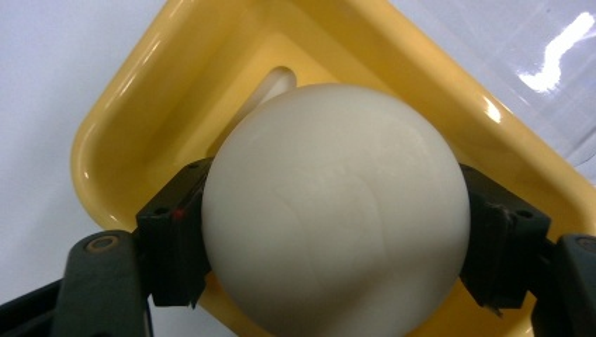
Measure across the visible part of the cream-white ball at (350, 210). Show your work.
Real span ≈ 6.6 cm
Edge pixels: (203, 210), (468, 210)
Apparent span = 468 − 203 = 265 px
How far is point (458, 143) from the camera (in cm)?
8.4
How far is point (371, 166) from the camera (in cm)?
6.8
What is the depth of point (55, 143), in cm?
12.1
